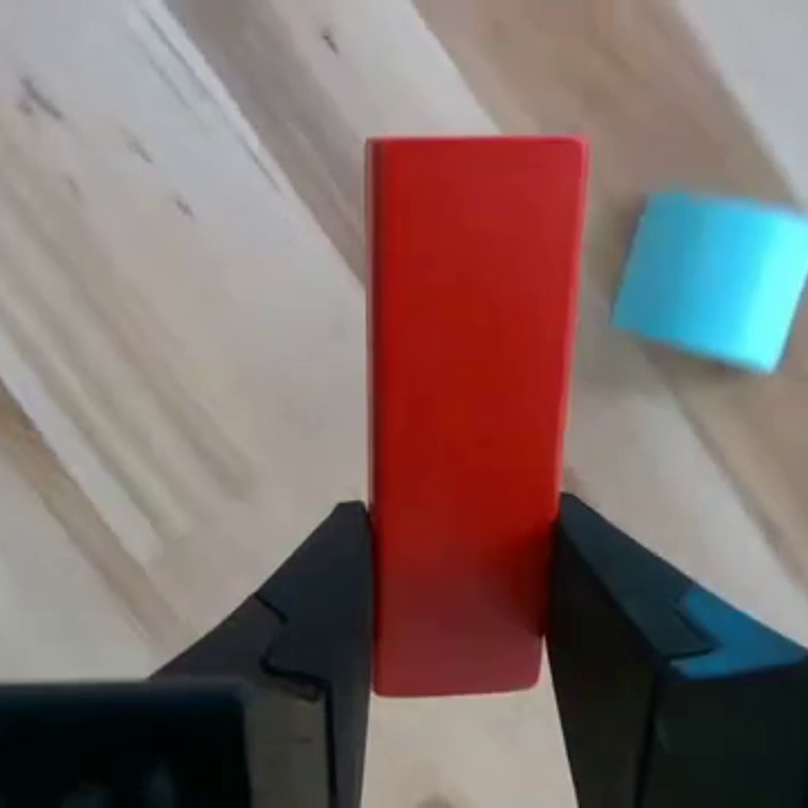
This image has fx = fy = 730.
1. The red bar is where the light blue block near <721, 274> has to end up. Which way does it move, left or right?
left
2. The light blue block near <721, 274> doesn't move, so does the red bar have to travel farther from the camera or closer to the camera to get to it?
farther
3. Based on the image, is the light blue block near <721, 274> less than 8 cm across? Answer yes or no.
yes
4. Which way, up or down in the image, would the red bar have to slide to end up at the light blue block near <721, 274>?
up
